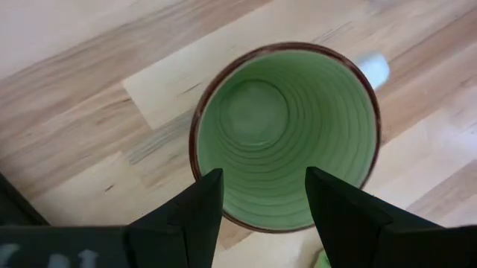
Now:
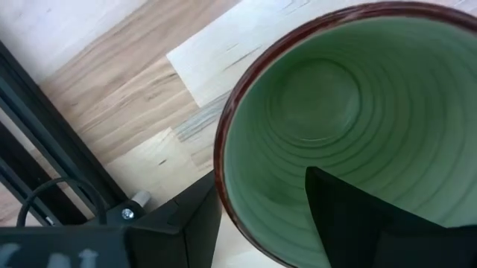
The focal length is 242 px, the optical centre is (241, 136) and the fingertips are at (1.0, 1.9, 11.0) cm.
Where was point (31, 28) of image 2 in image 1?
out of view
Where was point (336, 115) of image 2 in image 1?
[271, 123]
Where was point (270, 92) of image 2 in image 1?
[219, 108]
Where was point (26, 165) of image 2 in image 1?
out of view
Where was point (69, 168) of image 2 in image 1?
out of view
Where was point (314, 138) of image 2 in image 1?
[256, 142]
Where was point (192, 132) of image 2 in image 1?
[144, 154]
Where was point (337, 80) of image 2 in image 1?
[270, 96]
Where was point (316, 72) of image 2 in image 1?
[253, 90]
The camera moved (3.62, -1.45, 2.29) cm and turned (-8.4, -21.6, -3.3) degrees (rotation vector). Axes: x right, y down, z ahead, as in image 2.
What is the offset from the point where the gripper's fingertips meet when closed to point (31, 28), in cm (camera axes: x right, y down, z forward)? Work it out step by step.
Match in image 1: out of view, so can't triangulate
Estimated depth ~ 17.3 cm
Right of the camera = (x - centre x) * depth / focal length = (31 - 241) * 17.3 / 242 = -15.0 cm
Down from the camera = (y - centre y) * depth / focal length = (28 - 136) * 17.3 / 242 = -7.7 cm
From the fingertips = (right, down, depth) - fingertips = (-15.0, -7.7, 17.3) - (1.0, 1.9, 11.0) = (-16.0, -9.6, 6.3) cm
If I closed now, would that point be between the fingertips? no
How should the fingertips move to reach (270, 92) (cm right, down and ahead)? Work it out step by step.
Match in image 1: (219, 108)
Lens distortion: small
Corrected for the turn = (219, 108) rotated by (8.4, 21.6, 3.3) degrees = (316, 70)
Shift in x = 316 - 270 = 46 px
Pixels from centre = 316 - 241 = 75 px
Depth = (focal length * move right - pixels from centre * move ahead) / shift = (242 * 3.62 - 75 * 2.29) / 46 = (876.04 - 171.75) / 46 = 704.29 / 46 = 15.3 cm
Right of the camera = (x - centre x) * depth / focal length = (270 - 241) * 15.3 / 242 = 1.8 cm
Down from the camera = (y - centre y) * depth / focal length = (92 - 136) * 15.3 / 242 = -2.8 cm
From the fingertips = (right, down, depth) - fingertips = (1.8, -2.8, 15.3) - (1.0, 1.9, 11.0) = (0.8, -4.7, 4.3) cm
If I closed now, would that point be between the fingertips? no
